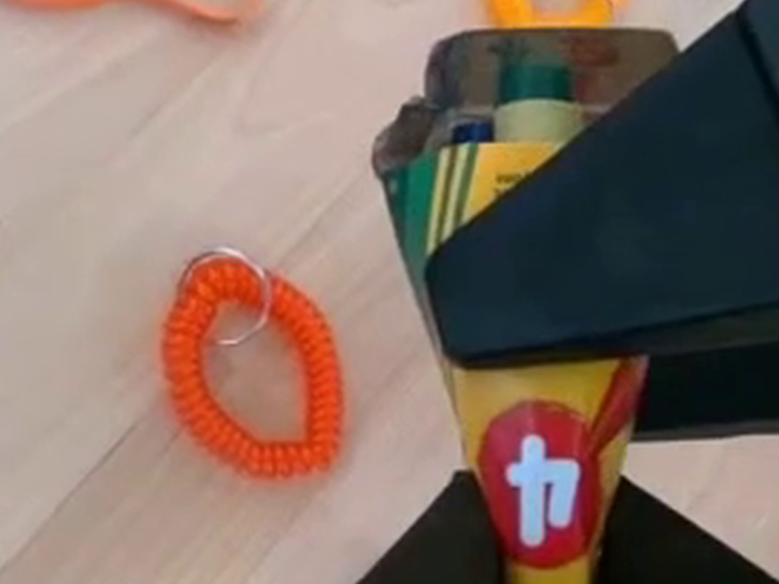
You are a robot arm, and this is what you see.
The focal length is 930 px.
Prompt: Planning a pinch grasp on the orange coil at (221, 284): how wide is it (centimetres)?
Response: 4.3 centimeters

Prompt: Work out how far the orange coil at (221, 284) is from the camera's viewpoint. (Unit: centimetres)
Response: 22.8 centimeters

